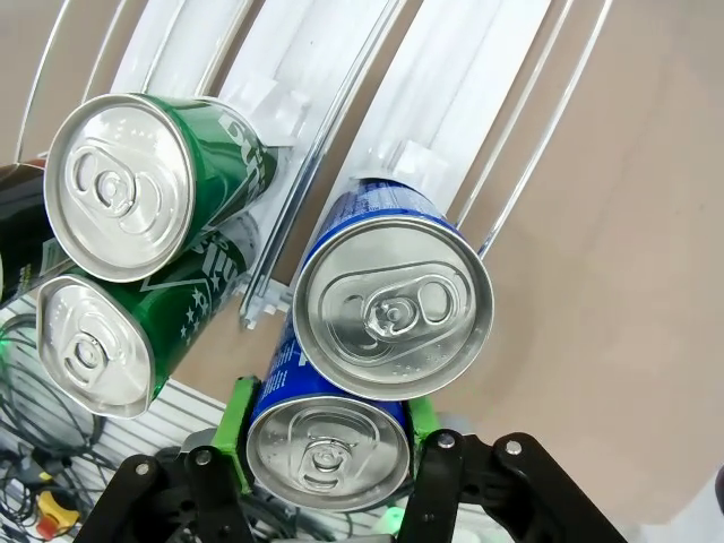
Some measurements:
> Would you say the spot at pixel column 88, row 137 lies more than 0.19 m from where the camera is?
No
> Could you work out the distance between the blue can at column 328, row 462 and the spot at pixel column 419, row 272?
About 0.062 m
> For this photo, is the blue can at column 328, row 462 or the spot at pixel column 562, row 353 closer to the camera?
The blue can at column 328, row 462
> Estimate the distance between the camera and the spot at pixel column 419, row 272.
About 0.100 m
